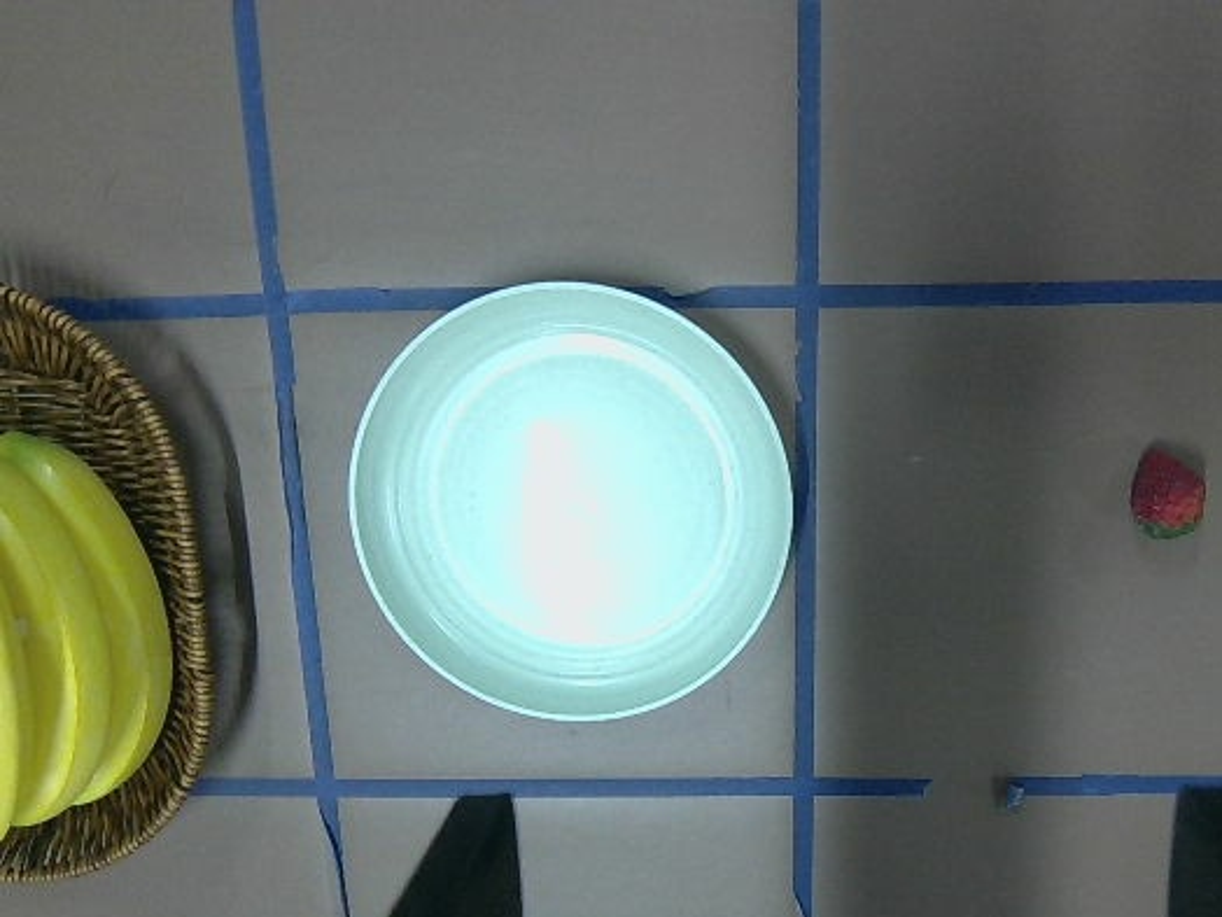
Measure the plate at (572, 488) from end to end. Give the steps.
Real size ≈ 19.5 cm
Edges: (350, 501), (791, 501)
Size in pixels = 791 − 350 = 441 px
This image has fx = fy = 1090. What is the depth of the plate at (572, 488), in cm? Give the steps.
Depth = focal length × real size ÷ size in pixels = 1090 × 19.5 ÷ 441 = 48.2 cm
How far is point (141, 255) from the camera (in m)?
0.479
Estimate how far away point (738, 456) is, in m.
0.485
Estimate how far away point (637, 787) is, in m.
0.537
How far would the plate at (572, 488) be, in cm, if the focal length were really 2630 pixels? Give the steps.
Depth = focal length × real size ÷ size in pixels = 2630 × 19.5 ÷ 441 = 116.3 cm
